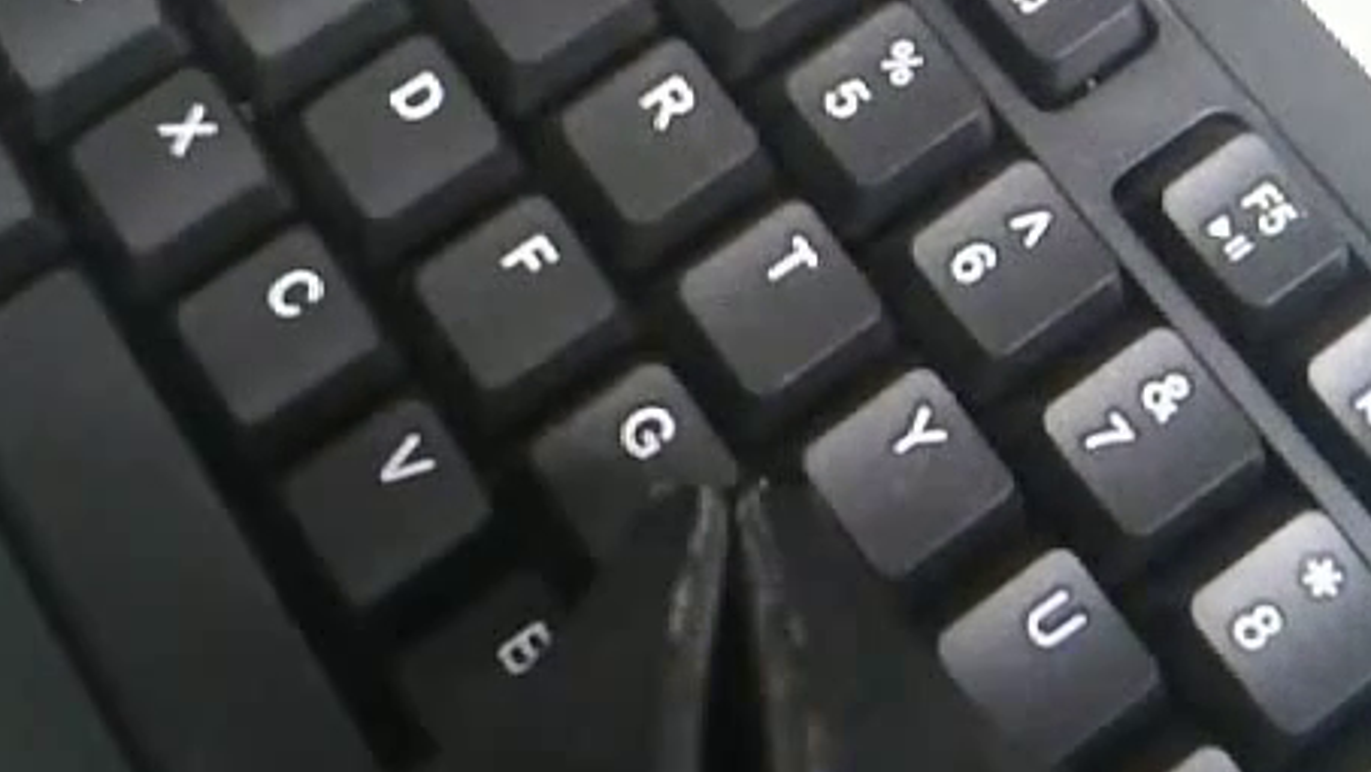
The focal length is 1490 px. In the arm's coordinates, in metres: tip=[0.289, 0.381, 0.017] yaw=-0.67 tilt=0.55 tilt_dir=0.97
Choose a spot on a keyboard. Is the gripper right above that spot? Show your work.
Keyboard: pixel (397, 80)
Spot straight below the gripper: (730, 667)
Error right in the image: about -0.032 m
Error up in the image: about 0.051 m
Image right, in the arm's axes = (cos(yaw), sin(yaw)) = (cos(-0.67), sin(-0.67)) = (0.784, -0.621)
Image up, in the arm's axes = (-sin(yaw), cos(yaw)) = (0.621, 0.784)
Move = error right * image right + error up * image up = -0.032 * (0.784, -0.621) + 0.051 * (0.621, 0.784) = (0.007, 0.060) m
New position = tip + move = (0.289, 0.381) + (0.007, 0.060) = (0.296, 0.441) m
Length of the move = sqrt(0.007^2 + 0.060^2) = 0.060 m
Lined up (within 0.02 m)? 0.060 >= 0.02, so no
